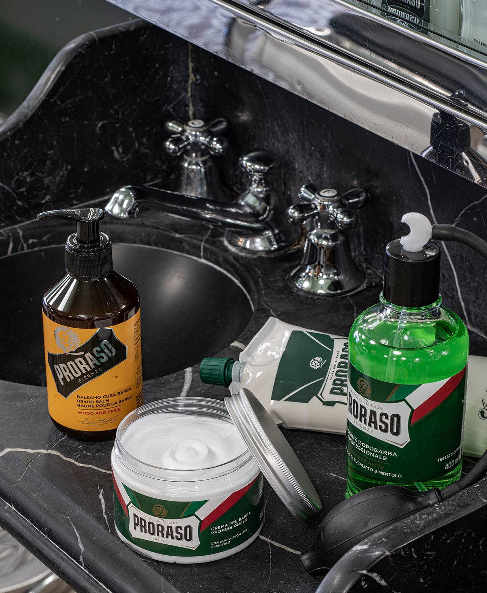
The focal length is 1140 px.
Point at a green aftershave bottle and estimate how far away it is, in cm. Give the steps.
Position in the image: (407, 378)
Opposite edges: (400, 485), (407, 214)
Size in the image = sqrt((407 - 400)^2 + (485 - 214)^2) = 271 px
Real size: about 17.1 cm
Depth = focal length * real size / size in the image = 1140 * 17.1 / 271 = 71.9 cm
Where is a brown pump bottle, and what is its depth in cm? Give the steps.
Position in the image: (91, 334)
Opposite edges: (86, 208), (95, 439)
Size in the image = sqrt((95 - 86)^2 + (439 - 208)^2) = 231 px
Real size: about 16.6 cm
Depth = focal length * real size / size in the image = 1140 * 16.6 / 231 = 81.9 cm
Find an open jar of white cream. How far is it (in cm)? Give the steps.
Position in the image: (185, 482)
Opposite edges: (155, 402), (212, 560)
Size in the image = sqrt((212 - 155)^2 + (560 - 402)^2) = 168 px
Real size: about 11.0 cm
Depth = focal length * real size / size in the image = 1140 * 11.0 / 168 = 74.6 cm
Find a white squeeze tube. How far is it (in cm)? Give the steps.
Position in the image: (293, 376)
Opposite edges: (206, 359), (346, 400)
Size in the image = sqrt((346 - 206)^2 + (400 - 359)^2) = 146 px
Real size: about 11.1 cm
Depth = focal length * real size / size in the image = 1140 * 11.1 / 146 = 86.7 cm
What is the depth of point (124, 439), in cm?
76.6
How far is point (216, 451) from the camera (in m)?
0.762
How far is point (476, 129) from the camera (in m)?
0.750
